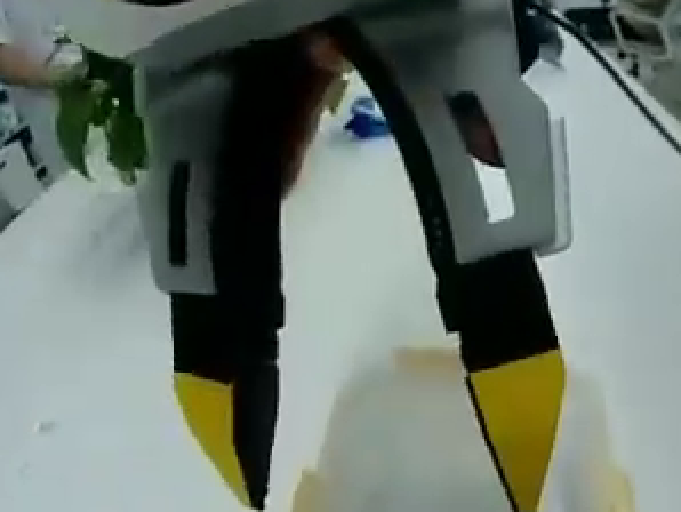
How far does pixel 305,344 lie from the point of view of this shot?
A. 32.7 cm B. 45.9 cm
A
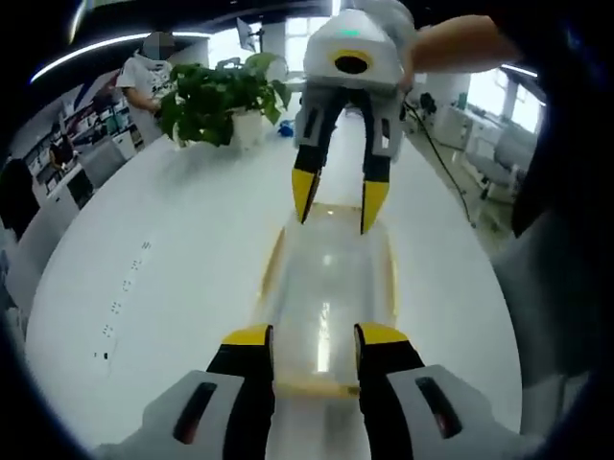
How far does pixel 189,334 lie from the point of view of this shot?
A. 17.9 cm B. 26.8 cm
A
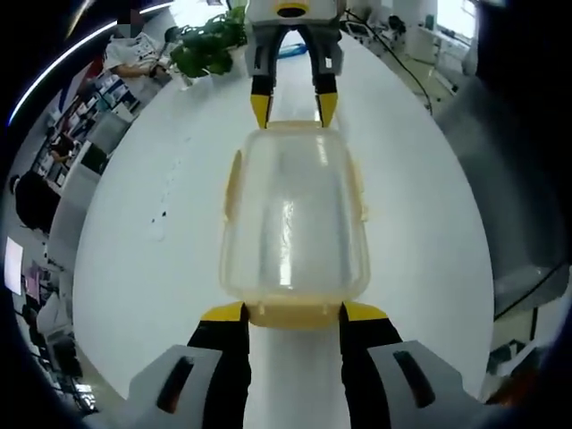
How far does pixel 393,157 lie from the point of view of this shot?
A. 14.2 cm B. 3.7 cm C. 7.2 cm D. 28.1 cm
D
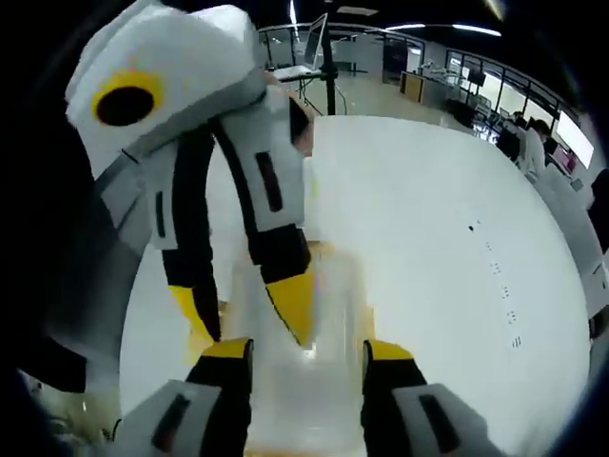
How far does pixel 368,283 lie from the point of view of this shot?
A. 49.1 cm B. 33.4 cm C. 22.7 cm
C
